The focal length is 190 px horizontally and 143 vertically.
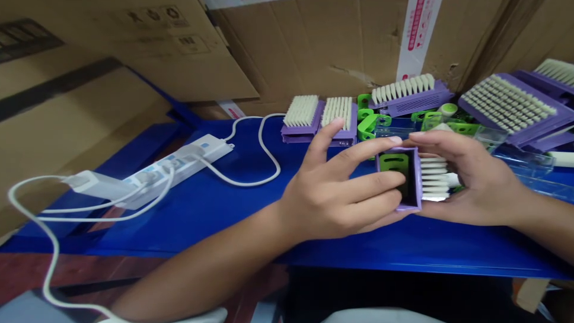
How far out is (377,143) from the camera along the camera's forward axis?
130mm

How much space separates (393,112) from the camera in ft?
1.080

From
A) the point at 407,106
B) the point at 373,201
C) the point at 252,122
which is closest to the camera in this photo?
the point at 373,201

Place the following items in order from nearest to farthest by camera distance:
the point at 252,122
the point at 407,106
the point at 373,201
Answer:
the point at 373,201, the point at 407,106, the point at 252,122

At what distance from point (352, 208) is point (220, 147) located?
35.7cm

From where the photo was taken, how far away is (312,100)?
1.283 feet

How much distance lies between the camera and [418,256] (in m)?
0.173

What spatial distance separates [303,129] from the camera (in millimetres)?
364

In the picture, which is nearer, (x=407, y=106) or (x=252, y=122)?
(x=407, y=106)

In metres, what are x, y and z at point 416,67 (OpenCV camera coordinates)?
(0.234, -0.230, 0.310)

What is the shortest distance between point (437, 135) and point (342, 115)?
0.234 meters

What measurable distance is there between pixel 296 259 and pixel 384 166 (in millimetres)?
164

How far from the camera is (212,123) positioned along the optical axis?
1.782 feet

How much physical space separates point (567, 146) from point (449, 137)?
327 mm

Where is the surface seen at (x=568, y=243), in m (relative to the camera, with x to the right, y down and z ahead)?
(0.249, 0.097, 0.101)

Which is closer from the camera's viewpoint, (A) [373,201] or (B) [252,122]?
(A) [373,201]

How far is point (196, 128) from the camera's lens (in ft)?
1.817

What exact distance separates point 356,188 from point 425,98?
1.016 feet

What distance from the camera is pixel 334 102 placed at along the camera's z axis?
36.3cm

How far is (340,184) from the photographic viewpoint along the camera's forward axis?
12.9 cm

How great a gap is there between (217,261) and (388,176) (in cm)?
19.5

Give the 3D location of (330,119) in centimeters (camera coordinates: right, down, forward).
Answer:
(7.7, -9.8, 32.9)
